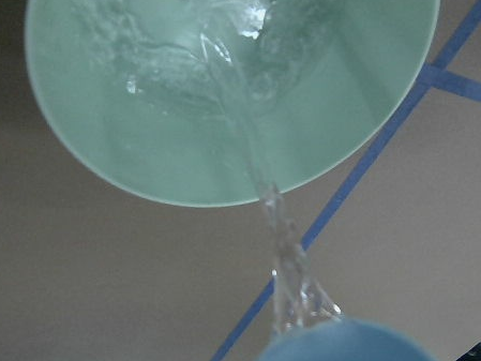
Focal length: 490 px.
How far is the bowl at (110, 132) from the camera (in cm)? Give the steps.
Real size: about 11.9 cm
Edges: (31, 83), (412, 83)
Apparent size = 412 - 31 = 381 px
Distance = focal length * real size / apparent size = 490 * 11.9 / 381 = 15.3 cm
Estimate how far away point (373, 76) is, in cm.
18.1
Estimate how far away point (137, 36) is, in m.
0.17
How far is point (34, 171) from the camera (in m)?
0.20
